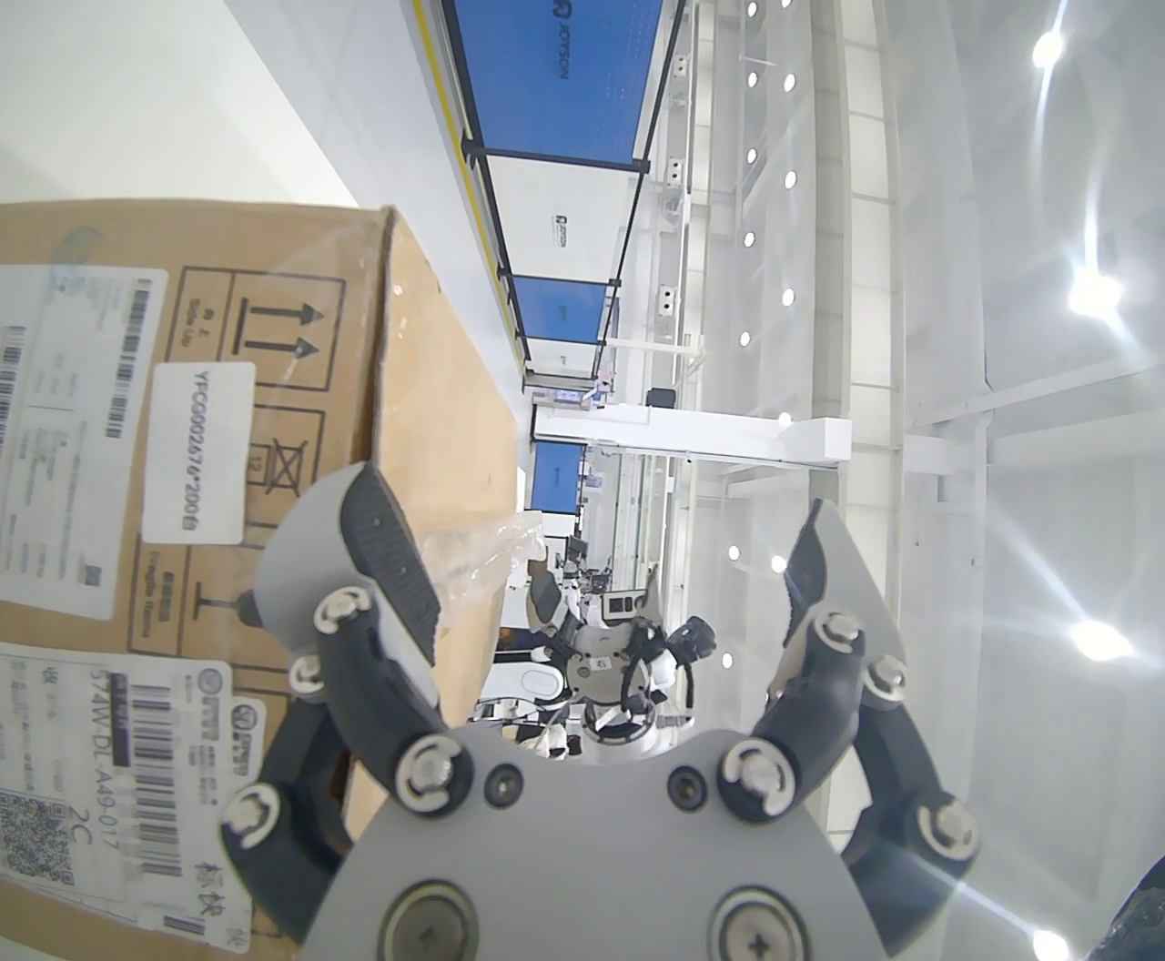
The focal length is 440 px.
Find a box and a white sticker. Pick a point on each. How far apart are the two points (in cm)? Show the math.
Box: at (260, 308), depth: about 11.7 cm
White sticker: at (200, 405), depth: about 11.4 cm
Offset in the image plane: about 3.1 cm
Depth offset = 11.7 - 11.4 = 0.3 cm
Total distance = sqrt(offset in the image plane^2 + depth offset^2) = sqrt(3.1^2 + 0.3^2) = 3.1 cm
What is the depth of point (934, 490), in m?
4.61
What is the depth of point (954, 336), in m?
4.34
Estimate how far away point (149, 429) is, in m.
0.11
